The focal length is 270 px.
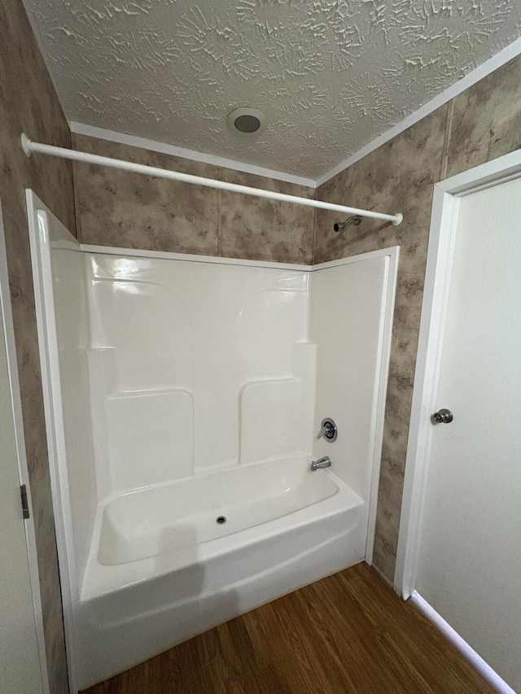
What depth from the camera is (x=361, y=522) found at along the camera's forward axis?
156 cm

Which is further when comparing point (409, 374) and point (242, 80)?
point (409, 374)

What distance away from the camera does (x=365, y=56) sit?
0.99 m

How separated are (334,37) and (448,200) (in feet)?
2.41

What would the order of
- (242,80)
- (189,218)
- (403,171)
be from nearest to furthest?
(242,80), (403,171), (189,218)

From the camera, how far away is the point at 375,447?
151cm

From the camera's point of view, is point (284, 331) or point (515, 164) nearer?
point (515, 164)

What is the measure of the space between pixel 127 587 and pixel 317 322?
1.71m

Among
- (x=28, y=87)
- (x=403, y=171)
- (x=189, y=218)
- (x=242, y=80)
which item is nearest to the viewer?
(x=28, y=87)

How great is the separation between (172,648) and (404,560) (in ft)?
3.78

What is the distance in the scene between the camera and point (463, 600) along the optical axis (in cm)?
121

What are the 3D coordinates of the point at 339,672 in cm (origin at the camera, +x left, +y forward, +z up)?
(-33, 112, -134)

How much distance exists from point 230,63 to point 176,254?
0.86m

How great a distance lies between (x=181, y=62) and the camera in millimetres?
1013

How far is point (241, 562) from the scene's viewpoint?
4.16ft

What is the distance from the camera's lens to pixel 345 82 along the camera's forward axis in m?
1.10

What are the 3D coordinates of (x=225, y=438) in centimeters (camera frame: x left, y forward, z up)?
(25, 189, -64)

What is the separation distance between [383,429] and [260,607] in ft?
3.58

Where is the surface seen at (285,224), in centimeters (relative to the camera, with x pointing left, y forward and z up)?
(-17, 191, 86)

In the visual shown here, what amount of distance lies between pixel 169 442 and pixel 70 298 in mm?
1018

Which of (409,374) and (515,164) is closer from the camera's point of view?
(515,164)

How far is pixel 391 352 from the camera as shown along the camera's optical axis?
1429 millimetres

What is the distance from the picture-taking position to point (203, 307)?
1.73 m
